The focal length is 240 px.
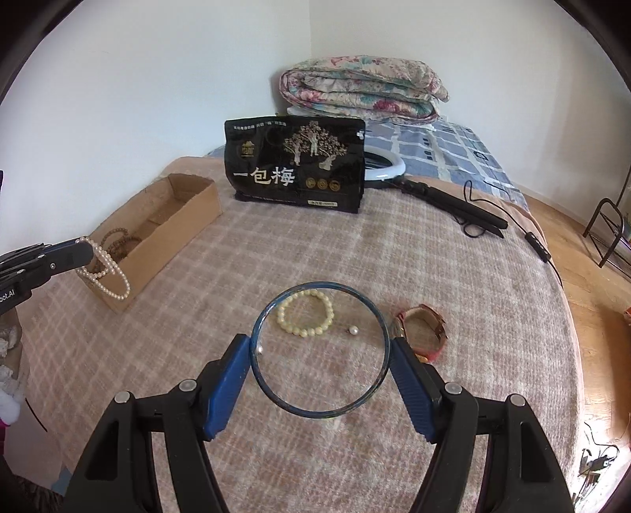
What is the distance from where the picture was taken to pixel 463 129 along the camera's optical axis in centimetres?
98.2

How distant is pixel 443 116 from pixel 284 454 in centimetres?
163.8

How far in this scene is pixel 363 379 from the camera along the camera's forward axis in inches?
7.98

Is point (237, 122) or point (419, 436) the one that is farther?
point (237, 122)

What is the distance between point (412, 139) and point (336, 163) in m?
0.593

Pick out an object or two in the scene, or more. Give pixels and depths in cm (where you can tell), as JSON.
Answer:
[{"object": "thin blue bangle", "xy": [379, 316]}, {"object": "necklace", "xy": [103, 272]}, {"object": "ring light", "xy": [389, 166]}, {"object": "red-strapped watch", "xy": [428, 328], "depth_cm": 23.5}, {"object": "cardboard box", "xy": [185, 225], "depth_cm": 32.1}, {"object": "folded quilt", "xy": [363, 89], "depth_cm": 80.8}]

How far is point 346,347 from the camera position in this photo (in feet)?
0.738

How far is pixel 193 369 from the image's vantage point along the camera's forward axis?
209 millimetres

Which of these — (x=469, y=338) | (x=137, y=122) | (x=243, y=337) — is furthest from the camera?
(x=137, y=122)

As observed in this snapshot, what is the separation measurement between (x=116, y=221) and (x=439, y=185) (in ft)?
2.130

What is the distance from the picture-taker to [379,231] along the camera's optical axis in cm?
34.1

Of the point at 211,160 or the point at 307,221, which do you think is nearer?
the point at 307,221

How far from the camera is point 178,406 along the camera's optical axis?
0.200ft

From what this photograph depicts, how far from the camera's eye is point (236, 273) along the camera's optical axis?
295mm

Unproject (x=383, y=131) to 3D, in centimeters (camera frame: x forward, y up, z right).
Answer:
(77.4, 53.2, 24.4)

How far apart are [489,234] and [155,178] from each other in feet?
2.669

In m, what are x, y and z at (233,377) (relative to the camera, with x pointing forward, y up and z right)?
(0.088, -0.042, -0.034)

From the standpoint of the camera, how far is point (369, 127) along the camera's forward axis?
79.5 cm
